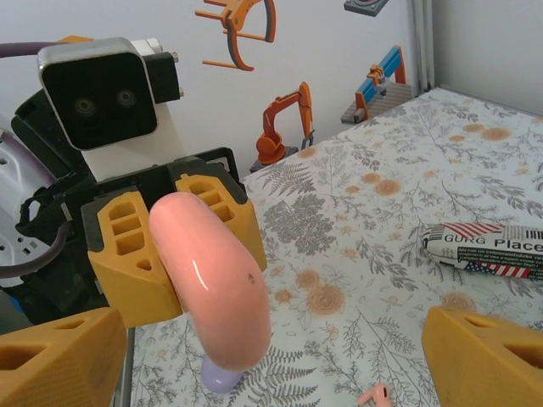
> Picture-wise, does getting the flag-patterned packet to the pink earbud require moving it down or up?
down
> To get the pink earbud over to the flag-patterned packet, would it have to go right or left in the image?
right
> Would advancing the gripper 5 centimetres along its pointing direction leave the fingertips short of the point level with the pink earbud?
yes
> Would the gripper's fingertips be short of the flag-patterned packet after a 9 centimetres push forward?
yes
